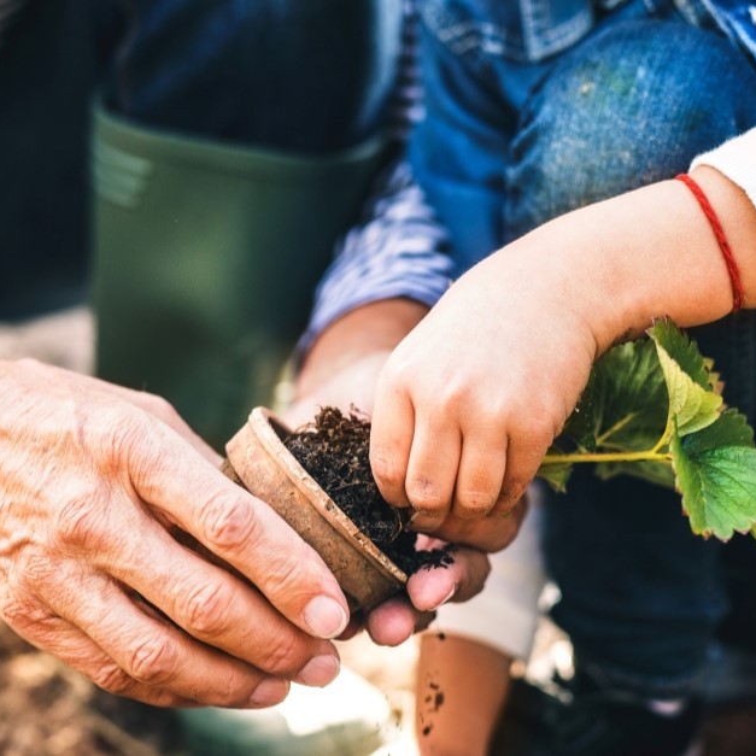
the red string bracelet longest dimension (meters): 0.046
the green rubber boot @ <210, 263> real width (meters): 0.127
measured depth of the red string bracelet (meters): 0.499
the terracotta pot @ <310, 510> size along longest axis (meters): 0.073
